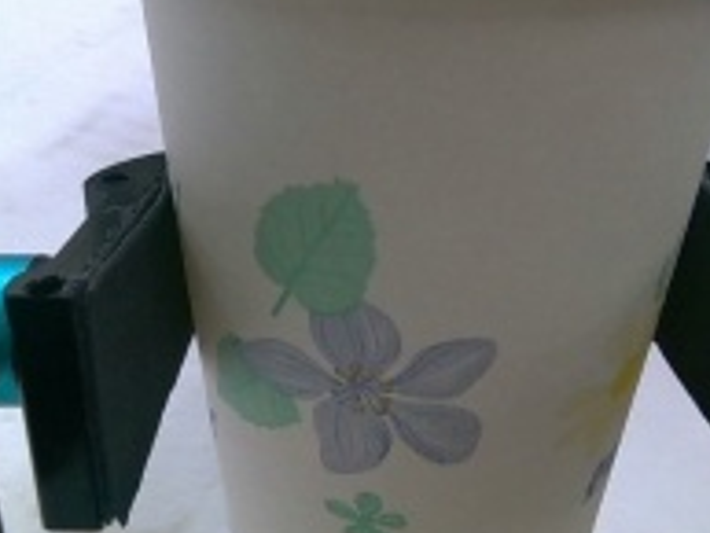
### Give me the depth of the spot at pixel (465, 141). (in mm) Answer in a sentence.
Its depth is about 66 millimetres.

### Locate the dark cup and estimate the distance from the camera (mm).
This photo doesn't show any dark cup.

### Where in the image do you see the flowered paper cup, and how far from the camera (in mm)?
(435, 259), 72 millimetres

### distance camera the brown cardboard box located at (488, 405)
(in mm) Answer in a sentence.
I don't see any brown cardboard box in this image.

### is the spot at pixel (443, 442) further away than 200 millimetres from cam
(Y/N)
N

